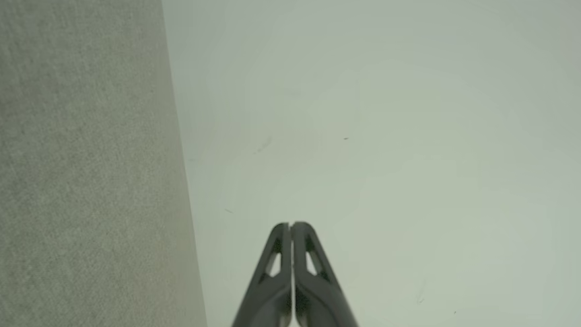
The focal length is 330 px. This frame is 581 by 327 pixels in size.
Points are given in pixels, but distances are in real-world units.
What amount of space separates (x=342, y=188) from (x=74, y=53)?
52.1 centimetres

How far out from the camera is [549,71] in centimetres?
51.7

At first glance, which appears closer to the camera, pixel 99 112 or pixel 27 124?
pixel 27 124

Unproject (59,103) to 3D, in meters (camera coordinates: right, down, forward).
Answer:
(-0.115, -0.030, 0.163)

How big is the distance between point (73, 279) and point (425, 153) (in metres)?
0.56

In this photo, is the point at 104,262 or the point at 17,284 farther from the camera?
the point at 104,262

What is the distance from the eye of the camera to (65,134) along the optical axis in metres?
0.17

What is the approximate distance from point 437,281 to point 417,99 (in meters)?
0.39

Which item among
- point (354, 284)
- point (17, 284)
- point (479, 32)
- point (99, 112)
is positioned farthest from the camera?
point (354, 284)

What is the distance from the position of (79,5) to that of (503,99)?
0.58 metres

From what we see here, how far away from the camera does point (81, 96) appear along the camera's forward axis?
0.595ft

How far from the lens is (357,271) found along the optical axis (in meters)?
0.71

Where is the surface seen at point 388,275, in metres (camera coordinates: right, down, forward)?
(0.206, 0.239, 0.700)

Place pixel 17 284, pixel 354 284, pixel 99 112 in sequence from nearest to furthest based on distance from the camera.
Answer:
1. pixel 17 284
2. pixel 99 112
3. pixel 354 284

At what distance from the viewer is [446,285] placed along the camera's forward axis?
69.3cm

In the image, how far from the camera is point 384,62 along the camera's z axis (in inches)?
21.67

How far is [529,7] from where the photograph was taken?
1.614 feet

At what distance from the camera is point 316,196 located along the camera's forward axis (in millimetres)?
649

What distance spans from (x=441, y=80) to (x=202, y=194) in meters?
0.48

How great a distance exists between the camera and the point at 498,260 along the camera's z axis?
25.85 inches

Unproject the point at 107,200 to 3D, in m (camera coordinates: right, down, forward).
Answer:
(-0.117, 0.023, 0.207)

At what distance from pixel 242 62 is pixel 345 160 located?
9.90 inches

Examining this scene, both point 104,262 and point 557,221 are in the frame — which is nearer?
point 104,262
